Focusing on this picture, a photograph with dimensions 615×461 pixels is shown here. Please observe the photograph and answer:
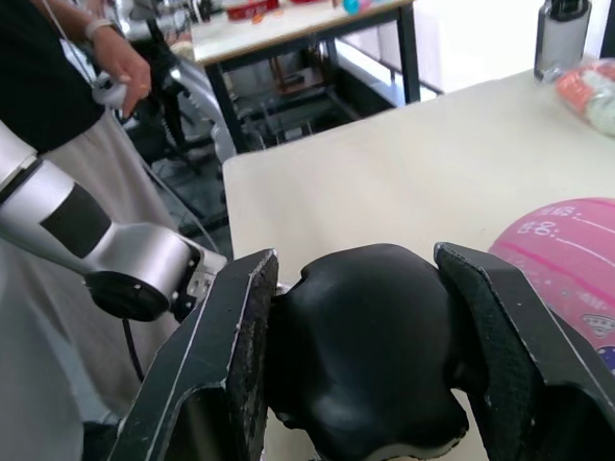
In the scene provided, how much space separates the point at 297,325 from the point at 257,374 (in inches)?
0.47

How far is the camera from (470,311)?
7.9 cm

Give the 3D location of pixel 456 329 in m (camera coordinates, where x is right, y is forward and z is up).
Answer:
(0.027, 0.074, -0.018)

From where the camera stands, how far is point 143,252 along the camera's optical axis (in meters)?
0.346

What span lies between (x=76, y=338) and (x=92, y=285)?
0.611 meters

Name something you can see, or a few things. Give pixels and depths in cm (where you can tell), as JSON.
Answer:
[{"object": "person", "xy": [67, 80]}, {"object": "black T-handle", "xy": [363, 366], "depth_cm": 7.1}]

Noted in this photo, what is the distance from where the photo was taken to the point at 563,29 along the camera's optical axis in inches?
29.18

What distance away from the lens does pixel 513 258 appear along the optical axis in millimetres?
299

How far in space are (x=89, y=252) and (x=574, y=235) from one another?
1.230 feet

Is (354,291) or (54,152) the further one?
(54,152)

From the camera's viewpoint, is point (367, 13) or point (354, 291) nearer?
point (354, 291)

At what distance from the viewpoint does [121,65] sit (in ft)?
2.549

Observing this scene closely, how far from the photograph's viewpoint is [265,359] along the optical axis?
0.082 meters

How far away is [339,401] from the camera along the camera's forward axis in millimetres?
69

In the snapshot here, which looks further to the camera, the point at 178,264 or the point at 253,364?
the point at 178,264

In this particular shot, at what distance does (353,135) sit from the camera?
0.831 meters

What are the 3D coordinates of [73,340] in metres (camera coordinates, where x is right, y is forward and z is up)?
(-0.488, 0.845, -0.229)
